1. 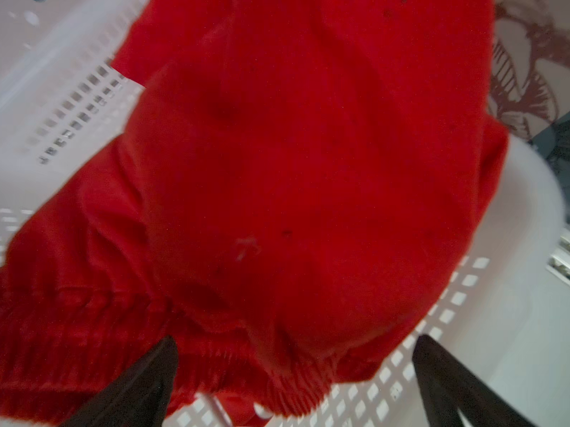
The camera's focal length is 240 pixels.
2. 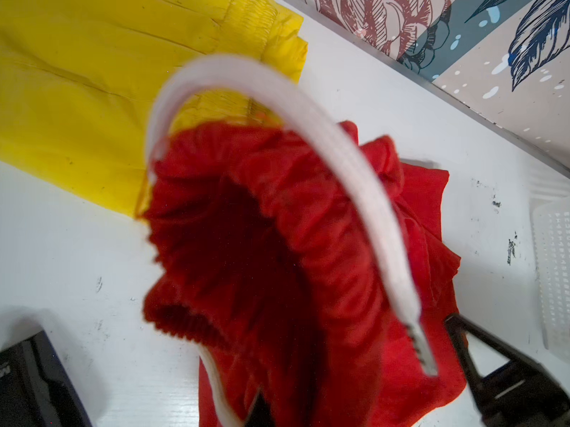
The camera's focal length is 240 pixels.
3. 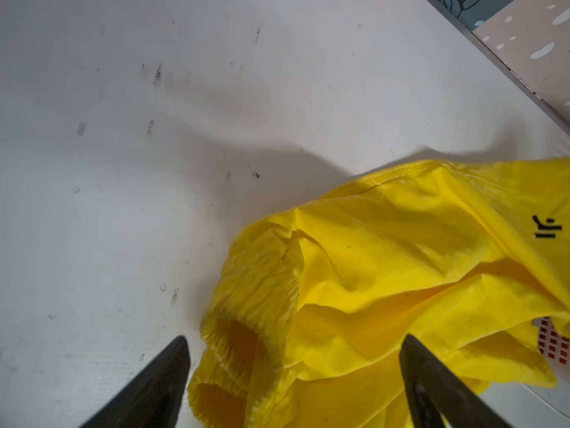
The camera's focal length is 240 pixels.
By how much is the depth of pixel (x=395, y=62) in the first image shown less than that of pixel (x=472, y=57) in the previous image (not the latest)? 28.7 cm
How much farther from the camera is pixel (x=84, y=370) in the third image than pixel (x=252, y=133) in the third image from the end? 5.6 cm
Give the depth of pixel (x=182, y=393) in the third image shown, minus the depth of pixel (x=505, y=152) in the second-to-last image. -38.3 cm
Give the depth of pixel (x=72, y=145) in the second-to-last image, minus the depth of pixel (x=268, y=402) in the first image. 7.8 cm
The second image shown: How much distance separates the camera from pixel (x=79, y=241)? 22.8 cm
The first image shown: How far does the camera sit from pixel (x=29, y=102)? 20.3 cm
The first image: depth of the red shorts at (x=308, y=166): 11.0 cm
